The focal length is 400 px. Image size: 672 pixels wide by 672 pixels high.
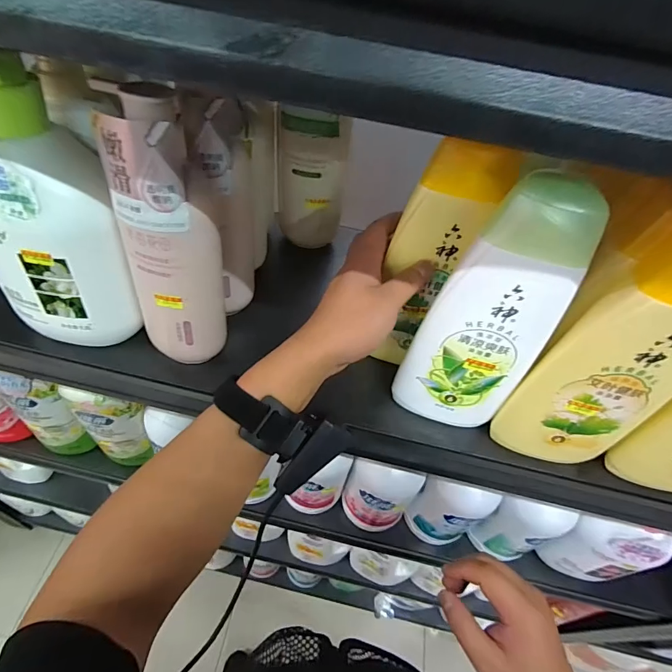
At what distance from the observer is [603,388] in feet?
0.930

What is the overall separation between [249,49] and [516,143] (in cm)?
10.8

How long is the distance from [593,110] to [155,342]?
13.23 inches

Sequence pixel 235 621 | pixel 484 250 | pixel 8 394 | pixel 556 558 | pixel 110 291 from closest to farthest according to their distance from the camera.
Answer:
pixel 484 250, pixel 110 291, pixel 8 394, pixel 556 558, pixel 235 621

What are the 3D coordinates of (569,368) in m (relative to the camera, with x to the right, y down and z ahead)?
(0.160, 0.022, 0.286)

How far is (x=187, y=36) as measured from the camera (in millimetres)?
150

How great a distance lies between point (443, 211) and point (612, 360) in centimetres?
14.7

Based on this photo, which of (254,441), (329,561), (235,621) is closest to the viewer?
(254,441)

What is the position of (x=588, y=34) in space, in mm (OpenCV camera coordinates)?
(79, -95, 131)

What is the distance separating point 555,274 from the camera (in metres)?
0.249

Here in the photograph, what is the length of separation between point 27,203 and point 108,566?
0.240 metres

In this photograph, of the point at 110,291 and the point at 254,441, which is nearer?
the point at 254,441

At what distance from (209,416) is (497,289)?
0.709ft

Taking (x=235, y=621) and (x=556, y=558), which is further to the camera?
(x=235, y=621)

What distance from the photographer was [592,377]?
11.03 inches

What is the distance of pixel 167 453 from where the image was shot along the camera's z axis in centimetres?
27.8

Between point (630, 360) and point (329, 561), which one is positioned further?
point (329, 561)

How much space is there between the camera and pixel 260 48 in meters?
0.150

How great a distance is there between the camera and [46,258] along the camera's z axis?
0.938ft

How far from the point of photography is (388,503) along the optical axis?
533 millimetres

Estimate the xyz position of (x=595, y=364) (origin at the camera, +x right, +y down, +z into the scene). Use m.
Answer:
(0.170, 0.019, 0.274)

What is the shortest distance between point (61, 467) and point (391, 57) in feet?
2.594

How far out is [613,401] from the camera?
290mm
